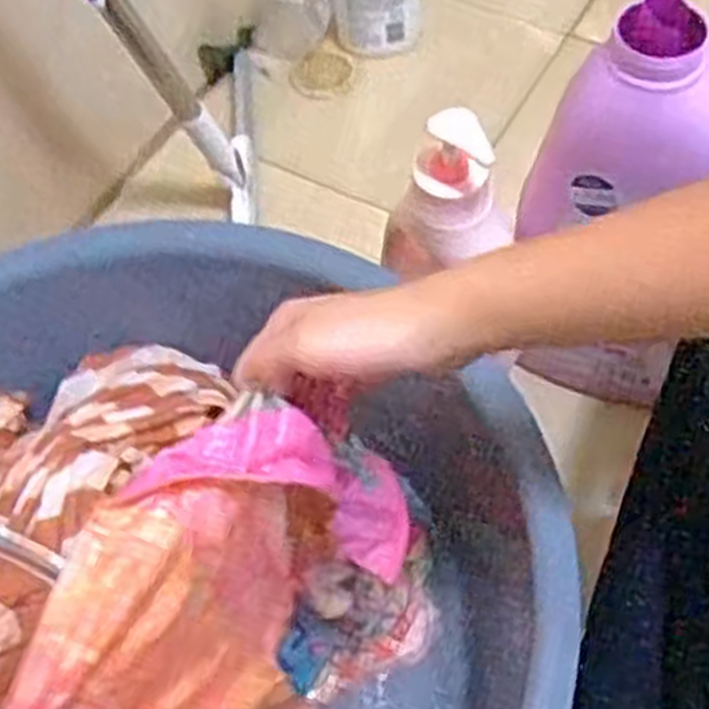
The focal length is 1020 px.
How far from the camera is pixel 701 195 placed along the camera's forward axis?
1.218 ft

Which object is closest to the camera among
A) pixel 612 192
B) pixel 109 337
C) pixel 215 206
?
pixel 612 192

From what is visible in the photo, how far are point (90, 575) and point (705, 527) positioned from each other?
311mm

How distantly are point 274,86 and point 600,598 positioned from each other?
67.9cm

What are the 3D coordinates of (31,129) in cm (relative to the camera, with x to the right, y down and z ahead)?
(-26.7, -18.7, 86.4)

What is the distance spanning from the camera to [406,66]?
104.2 centimetres

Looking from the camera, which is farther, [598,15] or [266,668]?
[598,15]

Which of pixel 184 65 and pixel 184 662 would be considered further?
pixel 184 65

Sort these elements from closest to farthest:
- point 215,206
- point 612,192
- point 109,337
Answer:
point 612,192
point 109,337
point 215,206

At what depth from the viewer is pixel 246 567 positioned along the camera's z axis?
0.517 metres

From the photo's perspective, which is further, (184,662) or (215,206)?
(215,206)

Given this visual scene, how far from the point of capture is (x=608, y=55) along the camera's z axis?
0.588m

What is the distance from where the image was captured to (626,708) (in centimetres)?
54.8

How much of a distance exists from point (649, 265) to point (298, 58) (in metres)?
0.729

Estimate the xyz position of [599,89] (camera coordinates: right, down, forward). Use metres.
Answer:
(0.147, -0.158, 0.603)

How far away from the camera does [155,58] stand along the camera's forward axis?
775mm

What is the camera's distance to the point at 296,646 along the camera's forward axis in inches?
27.02

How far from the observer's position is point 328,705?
2.279ft

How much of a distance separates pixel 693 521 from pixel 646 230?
0.703 feet

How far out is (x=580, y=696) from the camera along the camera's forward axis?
21.94 inches

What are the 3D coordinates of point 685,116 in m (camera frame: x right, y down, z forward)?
(0.198, -0.142, 0.601)

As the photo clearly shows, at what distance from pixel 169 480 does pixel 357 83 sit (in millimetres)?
693

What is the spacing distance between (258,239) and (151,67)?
6.88 inches
